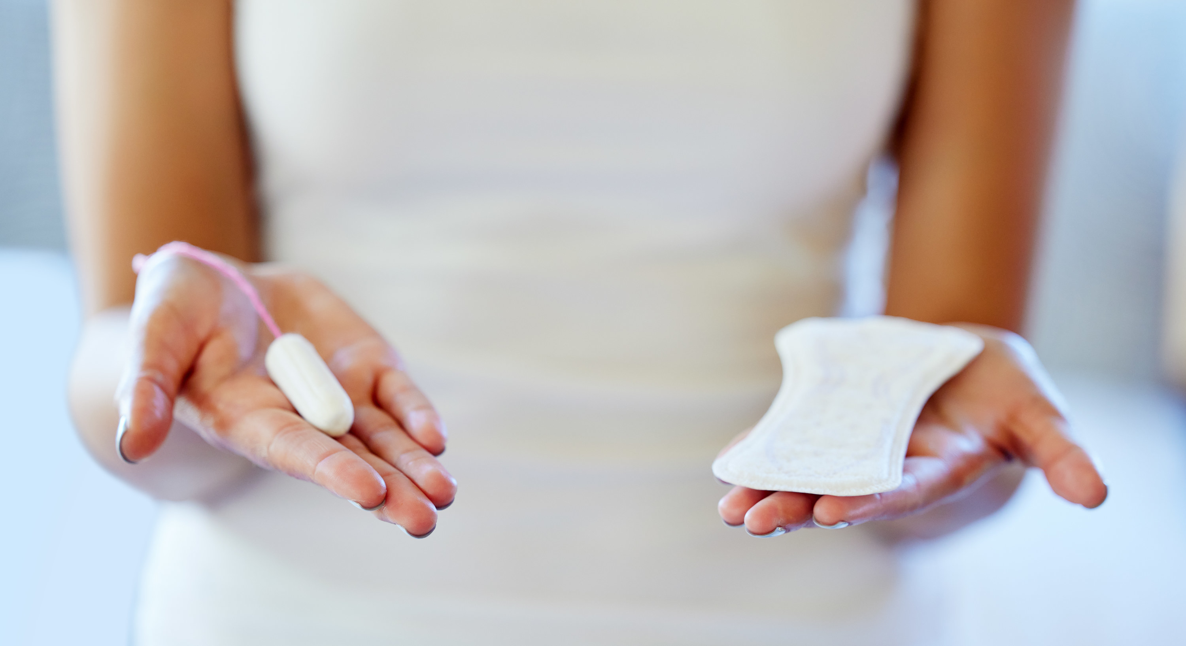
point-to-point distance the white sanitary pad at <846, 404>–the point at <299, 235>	0.244 meters
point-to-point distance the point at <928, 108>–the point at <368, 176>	0.251 meters
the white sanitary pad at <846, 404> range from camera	0.476 meters
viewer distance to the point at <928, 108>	0.530 meters
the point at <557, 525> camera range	0.479 meters
